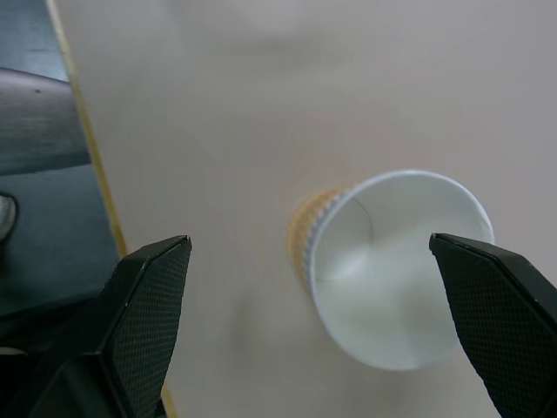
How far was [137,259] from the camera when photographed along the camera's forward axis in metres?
0.076

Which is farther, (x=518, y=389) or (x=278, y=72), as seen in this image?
(x=278, y=72)

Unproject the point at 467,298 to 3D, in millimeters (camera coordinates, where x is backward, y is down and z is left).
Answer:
(-84, 22, -48)

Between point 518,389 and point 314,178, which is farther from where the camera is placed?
point 314,178

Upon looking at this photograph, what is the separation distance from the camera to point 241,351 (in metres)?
0.202

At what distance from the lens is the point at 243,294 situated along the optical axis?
0.199 meters

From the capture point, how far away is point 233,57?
0.187 meters

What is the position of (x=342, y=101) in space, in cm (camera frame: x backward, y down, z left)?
(-20.2, -6.3, -4.0)

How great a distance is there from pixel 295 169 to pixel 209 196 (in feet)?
0.170

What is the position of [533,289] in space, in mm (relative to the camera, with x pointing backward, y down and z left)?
(-66, 16, -50)

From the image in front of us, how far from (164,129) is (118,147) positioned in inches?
1.00

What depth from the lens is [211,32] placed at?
0.184m

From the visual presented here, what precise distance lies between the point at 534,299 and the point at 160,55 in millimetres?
186

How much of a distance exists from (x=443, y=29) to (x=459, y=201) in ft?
0.469

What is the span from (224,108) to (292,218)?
0.240 feet

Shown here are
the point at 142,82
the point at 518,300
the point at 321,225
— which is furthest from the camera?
the point at 142,82

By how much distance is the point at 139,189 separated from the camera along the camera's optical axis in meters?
0.184

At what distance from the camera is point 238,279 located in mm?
198

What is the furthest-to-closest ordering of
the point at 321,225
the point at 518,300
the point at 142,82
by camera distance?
the point at 142,82, the point at 321,225, the point at 518,300

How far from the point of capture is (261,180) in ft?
0.646

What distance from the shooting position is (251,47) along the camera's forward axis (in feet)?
0.618

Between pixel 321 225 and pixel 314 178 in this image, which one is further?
pixel 314 178
